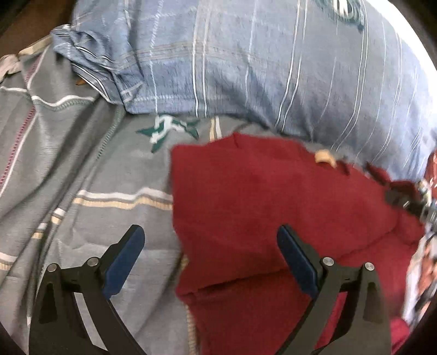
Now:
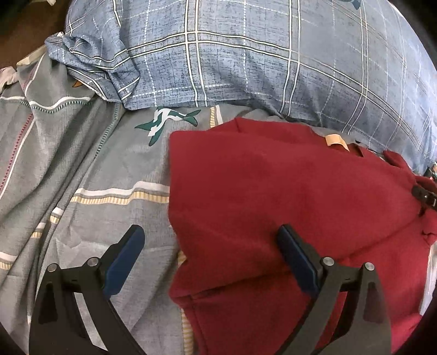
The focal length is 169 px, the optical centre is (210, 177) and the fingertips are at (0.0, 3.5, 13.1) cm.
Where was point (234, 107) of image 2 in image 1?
[232, 120]
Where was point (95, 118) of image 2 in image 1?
[98, 120]
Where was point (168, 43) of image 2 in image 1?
[175, 52]
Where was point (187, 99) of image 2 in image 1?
[187, 108]
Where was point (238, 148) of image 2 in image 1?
[236, 162]
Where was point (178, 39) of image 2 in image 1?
[186, 48]
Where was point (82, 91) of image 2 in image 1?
[86, 91]
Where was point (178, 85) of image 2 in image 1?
[180, 93]
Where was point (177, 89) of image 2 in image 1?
[179, 97]
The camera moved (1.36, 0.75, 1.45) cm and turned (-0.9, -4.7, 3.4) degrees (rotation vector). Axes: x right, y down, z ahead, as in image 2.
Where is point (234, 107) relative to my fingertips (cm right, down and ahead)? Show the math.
Match in image 1: (232, 120)
Lens distortion: small
Without the rotation = (232, 120) rotated by (0.9, 4.7, -3.4) degrees = (243, 115)
Shift in x = 243 − 234 = 9 px, too small to triangulate
Estimated depth ≈ 22.3 cm
Right of the camera ≈ 3.4 cm
Down from the camera ≈ -10.0 cm
From the fingertips = (right, down, depth) − fingertips = (3.4, -10.0, 22.3) − (0.0, 3.5, 13.1) = (3.4, -13.5, 9.2) cm
Is that point where the fingertips would close? no
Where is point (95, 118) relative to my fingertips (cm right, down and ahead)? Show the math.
Match in image 1: (98, 120)
Lens distortion: too large to triangulate
Estimated depth ≈ 17.6 cm
Right of the camera ≈ -15.4 cm
Down from the camera ≈ -7.9 cm
From the fingertips = (right, down, depth) − fingertips = (-15.4, -7.9, 17.6) − (0.0, 3.5, 13.1) = (-15.4, -11.4, 4.5) cm
Is that point where the fingertips would close? no
